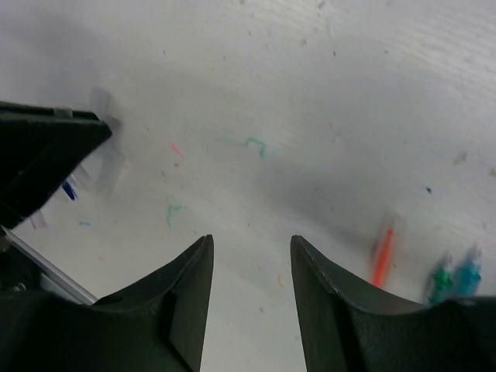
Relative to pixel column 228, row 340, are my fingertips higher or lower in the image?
In the image, the fingertips appear higher than pixel column 228, row 340.
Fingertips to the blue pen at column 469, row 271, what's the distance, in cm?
Something like 11.7 cm.
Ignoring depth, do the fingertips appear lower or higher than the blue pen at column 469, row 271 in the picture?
The fingertips are higher in the picture.
